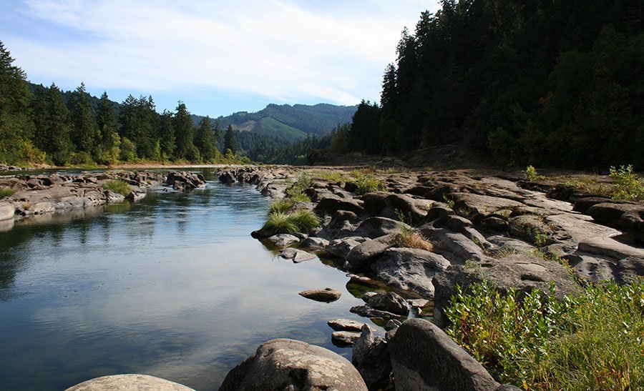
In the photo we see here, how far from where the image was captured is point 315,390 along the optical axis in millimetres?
4340

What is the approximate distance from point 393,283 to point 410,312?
1.88 m

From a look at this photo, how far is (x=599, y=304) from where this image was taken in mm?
4883

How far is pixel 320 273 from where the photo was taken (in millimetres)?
11883

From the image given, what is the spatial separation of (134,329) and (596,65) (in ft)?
122

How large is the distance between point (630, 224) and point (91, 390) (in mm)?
12608

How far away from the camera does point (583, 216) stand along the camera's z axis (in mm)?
14586

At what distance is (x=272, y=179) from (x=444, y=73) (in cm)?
4414

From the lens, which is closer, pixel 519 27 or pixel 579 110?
pixel 579 110

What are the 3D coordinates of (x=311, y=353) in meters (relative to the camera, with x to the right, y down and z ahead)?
(-0.12, 1.89, 5.18)

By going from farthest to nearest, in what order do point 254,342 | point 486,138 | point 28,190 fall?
point 486,138, point 28,190, point 254,342

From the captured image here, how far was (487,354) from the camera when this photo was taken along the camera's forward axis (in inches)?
204

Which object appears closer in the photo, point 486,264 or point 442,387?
point 442,387

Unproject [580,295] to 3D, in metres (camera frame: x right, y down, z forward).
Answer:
(3.07, 1.19, 5.14)

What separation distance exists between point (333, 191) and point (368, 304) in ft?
57.5

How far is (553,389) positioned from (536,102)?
46244 mm

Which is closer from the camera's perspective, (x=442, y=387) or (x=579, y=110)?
(x=442, y=387)

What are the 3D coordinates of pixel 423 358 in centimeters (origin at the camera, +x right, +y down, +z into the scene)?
(112, 180, 478)

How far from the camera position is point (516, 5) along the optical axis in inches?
2785

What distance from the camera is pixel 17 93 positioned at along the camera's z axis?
7694 cm

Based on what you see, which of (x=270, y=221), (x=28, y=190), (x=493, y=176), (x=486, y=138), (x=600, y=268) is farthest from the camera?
(x=486, y=138)

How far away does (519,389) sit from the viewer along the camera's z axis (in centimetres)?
385

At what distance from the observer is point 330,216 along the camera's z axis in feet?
64.3
